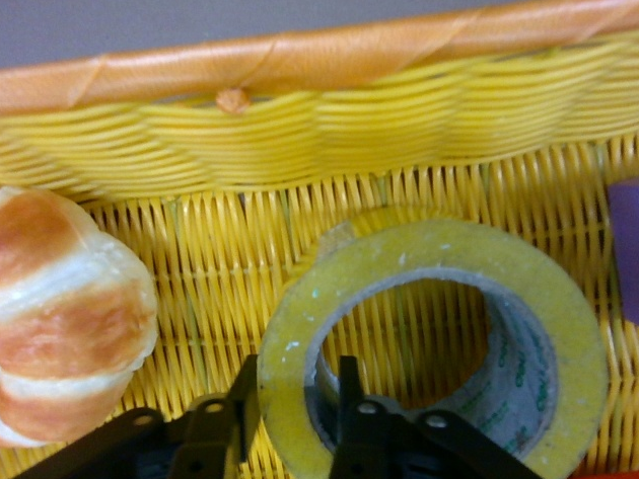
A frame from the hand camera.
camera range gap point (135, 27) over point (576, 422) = 0.032 meters.
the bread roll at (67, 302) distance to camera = 0.124 meters.
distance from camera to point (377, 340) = 0.174 meters.
